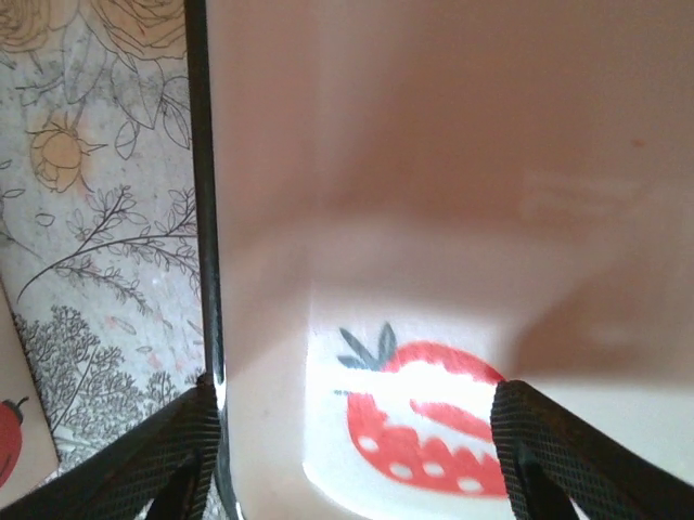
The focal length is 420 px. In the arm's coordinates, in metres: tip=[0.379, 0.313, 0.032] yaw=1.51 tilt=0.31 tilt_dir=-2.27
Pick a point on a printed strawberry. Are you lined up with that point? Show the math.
Printed strawberry: pixel (434, 424)
Where the gripper would land: (371, 370)
Offset right in the image ~ 0.017 m
Offset up in the image ~ -0.014 m
Image right, in the arm's axes = (cos(yaw), sin(yaw)) = (cos(1.51), sin(1.51)) = (0.061, 0.998)
Image up, in the arm's axes = (-sin(yaw), cos(yaw)) = (-0.998, 0.061)
Move = offset right * image right + offset up * image up = 0.017 * (0.061, 0.998) + (-0.014) * (-0.998, 0.061) = (0.015, 0.016) m
Target = tip + move = (0.379, 0.313) + (0.015, 0.016) = (0.394, 0.329) m
Distance to move = sqrt(0.015**2 + 0.016**2) = 0.022 m
Lined up (within 0.02 m)? 0.022 >= 0.02, so no
